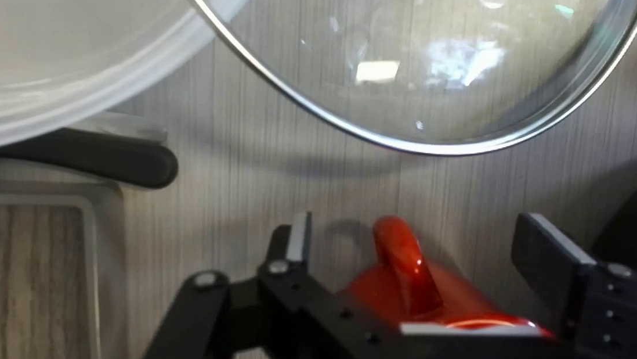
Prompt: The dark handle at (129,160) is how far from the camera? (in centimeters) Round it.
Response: Approx. 19 cm

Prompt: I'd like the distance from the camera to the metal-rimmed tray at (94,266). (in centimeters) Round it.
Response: Approx. 18 cm

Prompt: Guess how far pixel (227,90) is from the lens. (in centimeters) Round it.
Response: Approx. 20 cm

